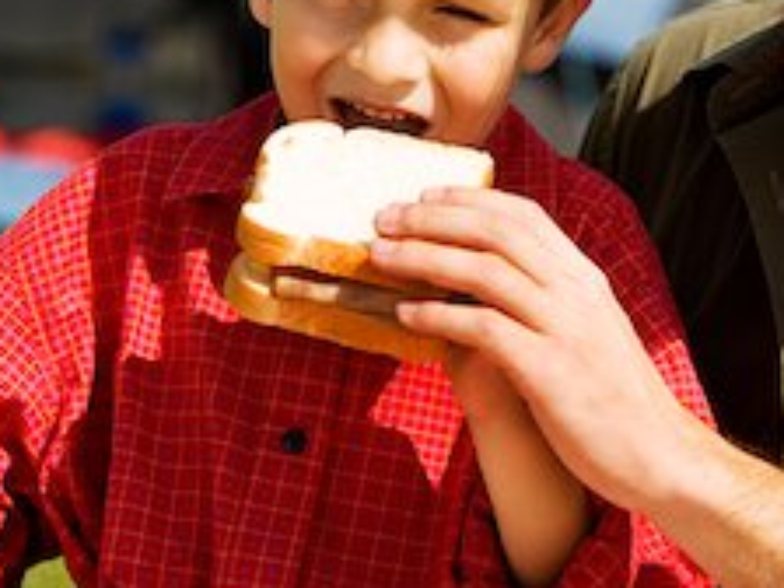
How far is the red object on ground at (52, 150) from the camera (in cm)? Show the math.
Edge pixels: (16, 138), (96, 153)
True span ≈ 25.7 cm
Span in the image = √((96 − 16)² + (153 − 138)²) = 81 px
Focal length ≈ 2390 px
Depth = focal length × true span ÷ span in the image = 2390 × 25.7 ÷ 81 = 758.3 cm
